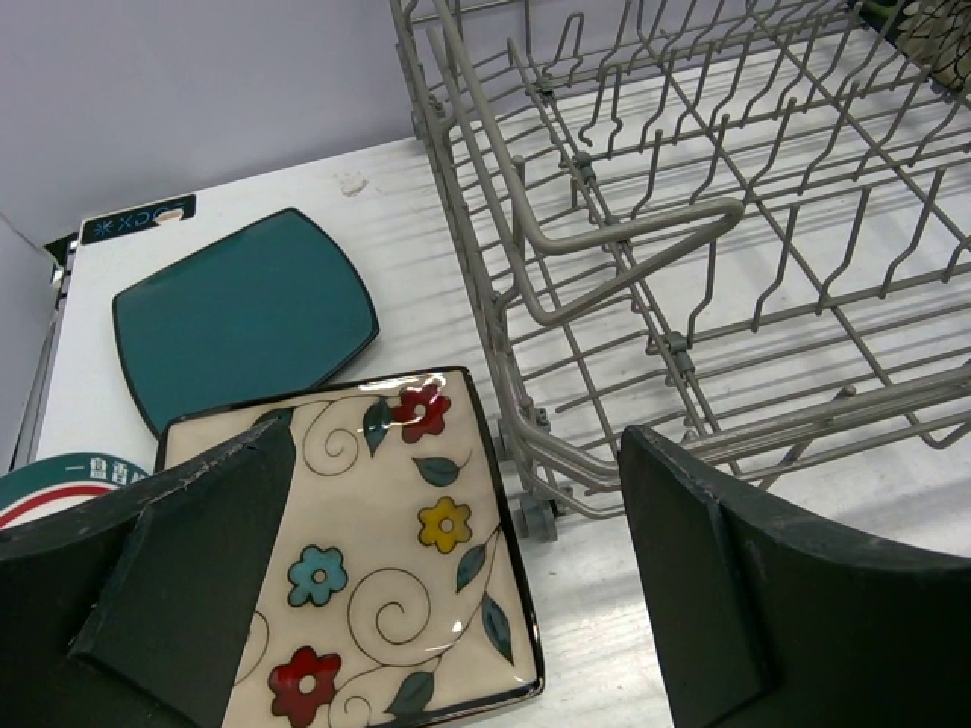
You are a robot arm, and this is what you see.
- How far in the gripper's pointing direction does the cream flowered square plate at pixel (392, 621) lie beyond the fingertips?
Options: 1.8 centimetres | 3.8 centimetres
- 1.8 centimetres
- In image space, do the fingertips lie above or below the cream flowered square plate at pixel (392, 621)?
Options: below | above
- above
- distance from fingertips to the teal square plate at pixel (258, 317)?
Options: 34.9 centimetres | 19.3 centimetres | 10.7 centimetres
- 34.9 centimetres
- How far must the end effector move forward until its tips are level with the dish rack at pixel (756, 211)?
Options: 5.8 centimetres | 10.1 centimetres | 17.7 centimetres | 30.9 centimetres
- 30.9 centimetres
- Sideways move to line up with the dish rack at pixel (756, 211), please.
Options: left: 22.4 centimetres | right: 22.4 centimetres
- right: 22.4 centimetres
